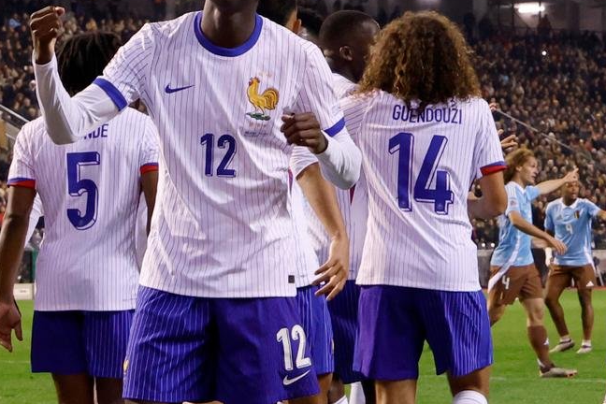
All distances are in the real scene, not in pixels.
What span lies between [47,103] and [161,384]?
3.04 ft

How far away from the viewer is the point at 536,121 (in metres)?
52.5

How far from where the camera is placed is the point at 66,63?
23.8 feet

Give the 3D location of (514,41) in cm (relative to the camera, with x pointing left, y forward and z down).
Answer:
(-716, 5770, -542)

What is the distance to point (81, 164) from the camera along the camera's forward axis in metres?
7.18

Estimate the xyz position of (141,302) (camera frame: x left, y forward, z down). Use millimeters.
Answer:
(498, 5253, 311)

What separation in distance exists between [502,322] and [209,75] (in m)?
21.3

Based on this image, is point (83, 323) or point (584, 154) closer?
point (83, 323)

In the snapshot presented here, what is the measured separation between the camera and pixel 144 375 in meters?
5.11

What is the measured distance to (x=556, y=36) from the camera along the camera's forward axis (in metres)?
59.5

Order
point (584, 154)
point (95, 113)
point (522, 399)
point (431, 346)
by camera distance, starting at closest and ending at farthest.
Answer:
1. point (95, 113)
2. point (431, 346)
3. point (522, 399)
4. point (584, 154)

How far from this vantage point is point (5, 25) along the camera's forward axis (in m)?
48.0

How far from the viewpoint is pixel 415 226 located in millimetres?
6842

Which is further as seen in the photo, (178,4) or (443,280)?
(178,4)

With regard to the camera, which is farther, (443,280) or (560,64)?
(560,64)

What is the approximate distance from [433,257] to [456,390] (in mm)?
602

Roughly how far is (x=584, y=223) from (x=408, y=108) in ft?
39.7

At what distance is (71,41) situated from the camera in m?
7.17

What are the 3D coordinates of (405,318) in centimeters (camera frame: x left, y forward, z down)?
(-41, 687, 47)

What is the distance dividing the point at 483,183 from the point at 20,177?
1938 mm

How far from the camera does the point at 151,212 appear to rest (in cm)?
724

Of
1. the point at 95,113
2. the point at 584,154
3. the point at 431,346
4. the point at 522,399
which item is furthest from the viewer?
the point at 584,154

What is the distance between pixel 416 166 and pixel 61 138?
7.49 ft
